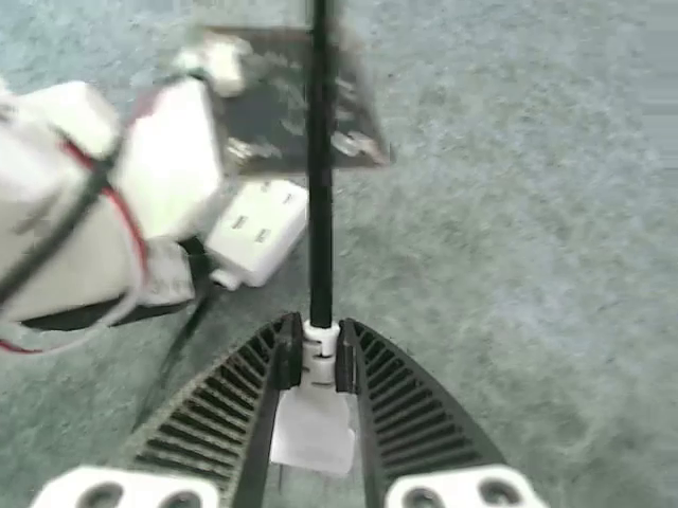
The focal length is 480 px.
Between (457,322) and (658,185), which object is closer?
(457,322)

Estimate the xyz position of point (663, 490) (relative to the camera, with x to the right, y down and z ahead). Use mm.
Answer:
(138, 102, 200)

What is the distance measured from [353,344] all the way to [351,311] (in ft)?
0.354

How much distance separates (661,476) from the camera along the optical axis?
20.1 cm

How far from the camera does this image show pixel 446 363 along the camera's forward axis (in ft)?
0.710

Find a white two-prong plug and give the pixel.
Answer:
(314, 423)

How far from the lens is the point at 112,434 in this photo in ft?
0.664

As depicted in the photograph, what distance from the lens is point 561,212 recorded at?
0.246 m

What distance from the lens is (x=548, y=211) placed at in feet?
0.807

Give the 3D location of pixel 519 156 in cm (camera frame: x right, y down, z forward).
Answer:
(9.9, -4.9, 25.7)

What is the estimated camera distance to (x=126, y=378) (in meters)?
0.211

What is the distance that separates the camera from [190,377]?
21.1 cm

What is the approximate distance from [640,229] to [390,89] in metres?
0.149

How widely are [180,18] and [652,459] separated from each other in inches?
13.07

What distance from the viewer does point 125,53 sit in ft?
0.916

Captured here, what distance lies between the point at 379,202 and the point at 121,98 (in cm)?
15.4

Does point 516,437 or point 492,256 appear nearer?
point 516,437

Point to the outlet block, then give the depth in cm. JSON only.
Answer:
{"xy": [259, 233], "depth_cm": 21.5}

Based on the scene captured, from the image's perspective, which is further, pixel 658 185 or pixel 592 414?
pixel 658 185
